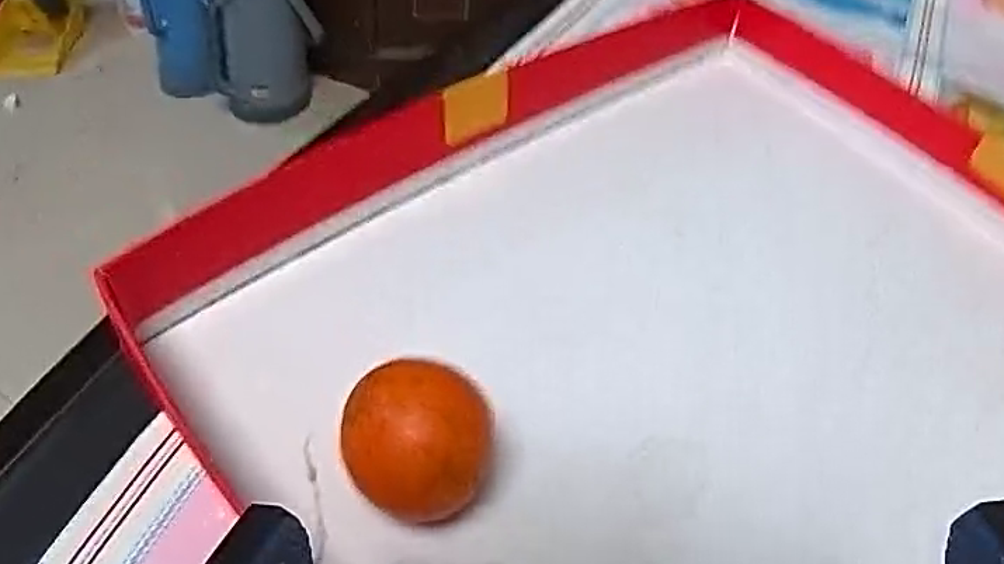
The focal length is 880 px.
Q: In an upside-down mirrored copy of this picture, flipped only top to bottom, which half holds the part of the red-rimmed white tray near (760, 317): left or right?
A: Right
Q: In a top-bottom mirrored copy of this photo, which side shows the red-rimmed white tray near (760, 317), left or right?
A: Right
